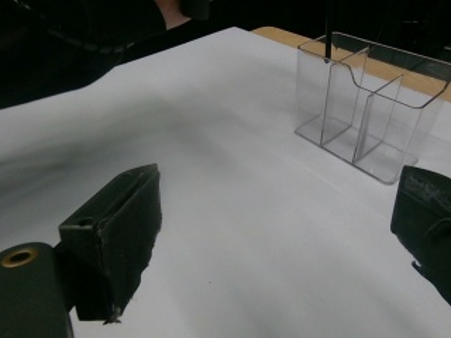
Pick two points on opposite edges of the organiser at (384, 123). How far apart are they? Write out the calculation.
Actual size: about 11.4 cm
Opposite edges: (335, 155), (384, 45)
Apparent size = sqrt((384 - 335)^2 + (155 - 45)^2) = 120 px
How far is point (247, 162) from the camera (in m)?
0.329
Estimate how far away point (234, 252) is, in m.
0.249
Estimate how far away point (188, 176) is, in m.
0.318
